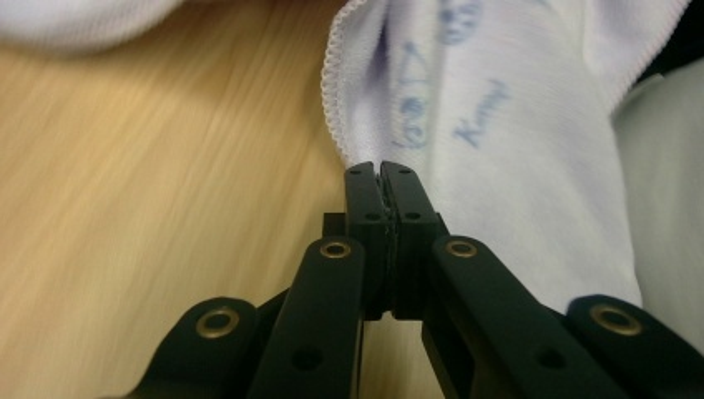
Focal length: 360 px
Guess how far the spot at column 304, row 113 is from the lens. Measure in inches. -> 5.6 in
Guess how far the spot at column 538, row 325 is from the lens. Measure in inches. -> 2.2 in
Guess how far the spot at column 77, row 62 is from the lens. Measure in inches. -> 5.4 in
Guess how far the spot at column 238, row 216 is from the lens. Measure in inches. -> 5.0 in
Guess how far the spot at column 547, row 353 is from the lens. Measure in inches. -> 2.0 in
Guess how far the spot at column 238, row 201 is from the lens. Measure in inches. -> 5.0 in
